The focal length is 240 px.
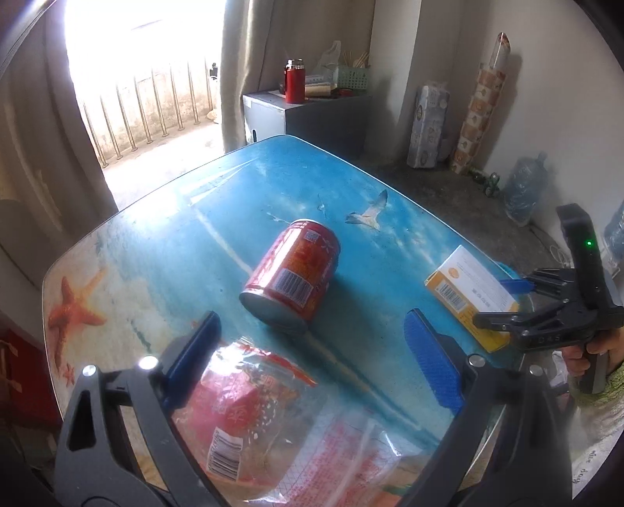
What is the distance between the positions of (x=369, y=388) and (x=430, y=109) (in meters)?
1.40

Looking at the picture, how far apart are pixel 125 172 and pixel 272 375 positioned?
5.955 feet

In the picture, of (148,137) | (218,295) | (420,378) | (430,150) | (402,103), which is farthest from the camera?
(148,137)

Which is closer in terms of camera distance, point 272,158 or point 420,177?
point 272,158

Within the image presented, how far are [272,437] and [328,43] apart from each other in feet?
4.72

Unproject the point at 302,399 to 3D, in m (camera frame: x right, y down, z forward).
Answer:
(-0.010, 0.129, 0.175)

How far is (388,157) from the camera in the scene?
52.86 inches

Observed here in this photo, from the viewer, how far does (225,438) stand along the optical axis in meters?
0.12

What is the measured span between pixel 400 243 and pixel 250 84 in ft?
3.51

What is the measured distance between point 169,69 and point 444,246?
2.12 m

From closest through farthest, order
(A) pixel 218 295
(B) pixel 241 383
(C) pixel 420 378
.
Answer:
1. (B) pixel 241 383
2. (C) pixel 420 378
3. (A) pixel 218 295

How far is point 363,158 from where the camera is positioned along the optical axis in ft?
4.44

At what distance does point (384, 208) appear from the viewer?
13.26 inches

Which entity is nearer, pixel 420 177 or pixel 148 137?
pixel 420 177

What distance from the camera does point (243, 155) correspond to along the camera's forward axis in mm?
413

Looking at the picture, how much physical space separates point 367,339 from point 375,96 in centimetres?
139.4

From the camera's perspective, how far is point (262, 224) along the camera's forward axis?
301 mm

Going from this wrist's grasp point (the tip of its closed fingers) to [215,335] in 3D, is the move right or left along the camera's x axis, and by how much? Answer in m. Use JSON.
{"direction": "left", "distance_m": 0.045}

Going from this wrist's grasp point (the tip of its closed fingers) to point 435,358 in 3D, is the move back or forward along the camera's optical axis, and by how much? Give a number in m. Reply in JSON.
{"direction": "back", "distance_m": 0.052}

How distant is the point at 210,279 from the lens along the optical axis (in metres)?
0.24

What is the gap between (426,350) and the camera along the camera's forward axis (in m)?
0.09

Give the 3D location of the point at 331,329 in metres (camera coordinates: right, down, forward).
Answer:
(0.016, 0.077, 0.219)

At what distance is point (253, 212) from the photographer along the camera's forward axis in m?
0.31

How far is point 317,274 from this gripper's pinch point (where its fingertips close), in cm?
6.1

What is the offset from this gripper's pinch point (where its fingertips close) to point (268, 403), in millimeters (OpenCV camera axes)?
(-35, 82, 22)

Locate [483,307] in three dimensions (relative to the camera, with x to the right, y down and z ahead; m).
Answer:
(0.171, 0.059, 0.194)

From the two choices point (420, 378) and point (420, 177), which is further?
point (420, 177)
